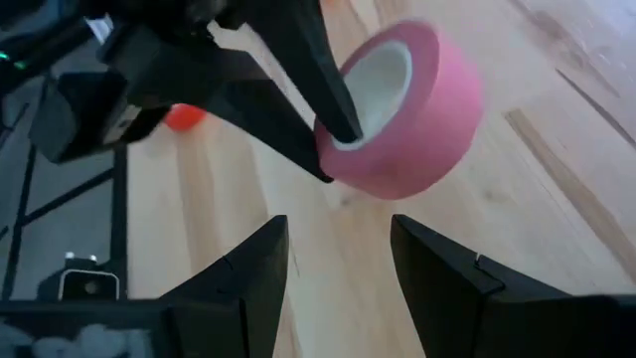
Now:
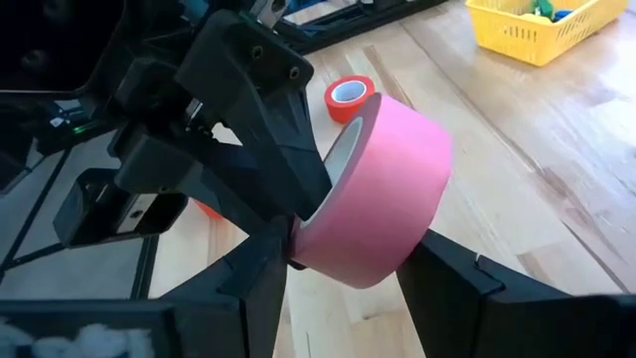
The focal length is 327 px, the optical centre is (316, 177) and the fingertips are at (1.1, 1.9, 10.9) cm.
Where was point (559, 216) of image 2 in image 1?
[553, 63]
